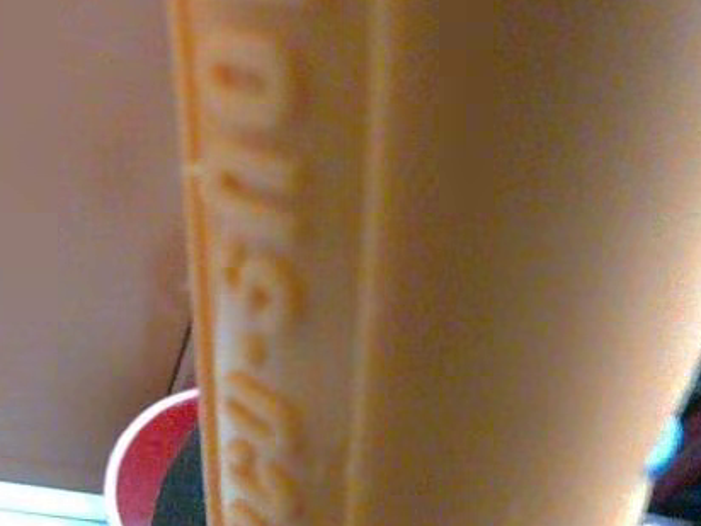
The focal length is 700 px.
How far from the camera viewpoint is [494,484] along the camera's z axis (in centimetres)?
5.3

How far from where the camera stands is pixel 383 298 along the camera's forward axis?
49 mm

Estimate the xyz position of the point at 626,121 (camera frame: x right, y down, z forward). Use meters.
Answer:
(0.017, -0.009, 0.044)

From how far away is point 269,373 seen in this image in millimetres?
54

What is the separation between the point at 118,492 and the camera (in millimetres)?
579

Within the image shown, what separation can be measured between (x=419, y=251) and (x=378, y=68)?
0.47 inches

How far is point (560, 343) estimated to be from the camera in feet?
0.161

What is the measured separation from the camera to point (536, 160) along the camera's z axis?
0.145 feet

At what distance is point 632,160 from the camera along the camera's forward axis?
0.149ft

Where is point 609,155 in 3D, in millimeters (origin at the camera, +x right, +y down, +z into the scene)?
(16, -7, 45)

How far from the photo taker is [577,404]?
51mm

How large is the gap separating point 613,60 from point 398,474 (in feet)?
0.104

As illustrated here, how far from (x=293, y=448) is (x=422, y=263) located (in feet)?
0.063

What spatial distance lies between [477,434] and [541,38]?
2.7cm

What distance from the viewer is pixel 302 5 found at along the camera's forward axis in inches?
1.74

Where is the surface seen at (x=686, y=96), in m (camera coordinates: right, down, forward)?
(0.021, -0.010, 0.045)

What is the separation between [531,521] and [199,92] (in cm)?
4.1
